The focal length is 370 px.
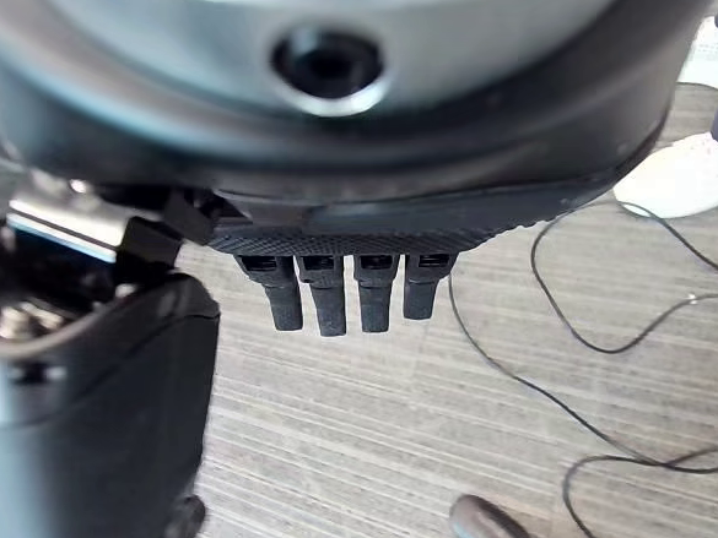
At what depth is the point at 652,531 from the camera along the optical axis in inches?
20.07

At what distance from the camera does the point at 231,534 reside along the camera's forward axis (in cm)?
70.4

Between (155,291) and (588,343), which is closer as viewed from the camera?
(155,291)

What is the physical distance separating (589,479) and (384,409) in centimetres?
33.9

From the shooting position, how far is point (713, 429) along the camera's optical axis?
0.524m

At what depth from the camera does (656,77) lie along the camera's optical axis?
0.179 ft

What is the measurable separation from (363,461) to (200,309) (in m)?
0.680

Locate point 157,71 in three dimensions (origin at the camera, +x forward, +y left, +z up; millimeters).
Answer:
(46, 24, 23)

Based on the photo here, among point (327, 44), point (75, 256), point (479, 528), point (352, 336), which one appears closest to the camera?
point (327, 44)

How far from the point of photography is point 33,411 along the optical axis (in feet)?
0.199

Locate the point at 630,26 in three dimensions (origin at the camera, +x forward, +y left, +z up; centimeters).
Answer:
(4.8, -3.4, 3.1)

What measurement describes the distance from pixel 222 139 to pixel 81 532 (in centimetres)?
8.5

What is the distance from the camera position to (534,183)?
0.064m

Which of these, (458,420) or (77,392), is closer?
(77,392)

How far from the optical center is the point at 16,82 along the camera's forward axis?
0.043 m

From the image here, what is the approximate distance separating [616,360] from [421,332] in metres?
0.318

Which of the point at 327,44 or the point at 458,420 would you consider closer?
the point at 327,44

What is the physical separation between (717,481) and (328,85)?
76.2 centimetres

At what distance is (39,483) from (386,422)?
2.198 ft

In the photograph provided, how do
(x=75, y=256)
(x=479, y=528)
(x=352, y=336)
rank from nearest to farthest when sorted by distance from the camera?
(x=75, y=256), (x=479, y=528), (x=352, y=336)

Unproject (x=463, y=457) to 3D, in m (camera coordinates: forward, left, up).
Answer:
(0.618, -0.179, -0.325)

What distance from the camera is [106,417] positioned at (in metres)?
0.071

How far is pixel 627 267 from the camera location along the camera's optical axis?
24.72 inches
